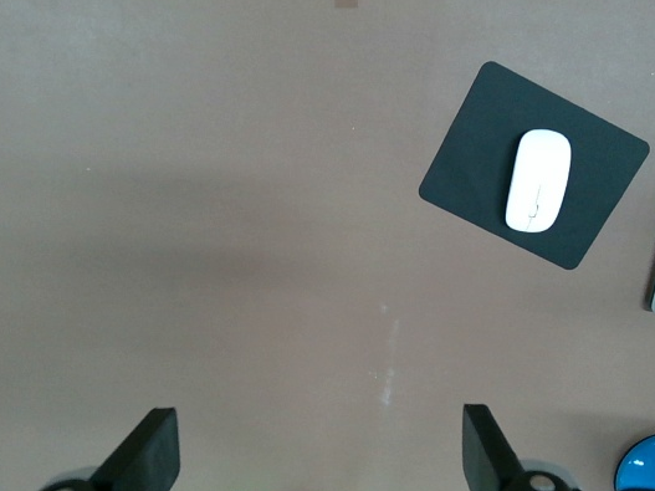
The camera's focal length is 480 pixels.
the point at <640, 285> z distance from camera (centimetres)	54.2
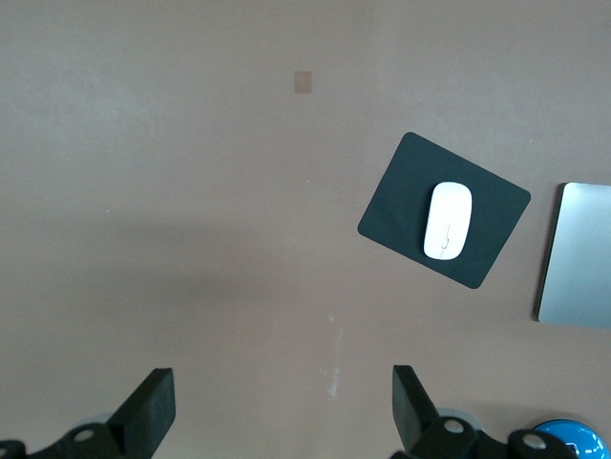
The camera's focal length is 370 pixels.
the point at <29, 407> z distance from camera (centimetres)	62.0
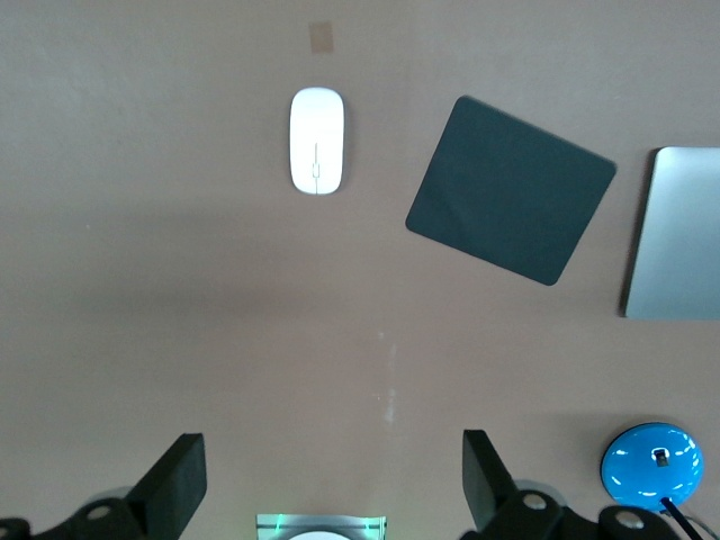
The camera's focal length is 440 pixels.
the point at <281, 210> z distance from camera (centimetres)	51.6
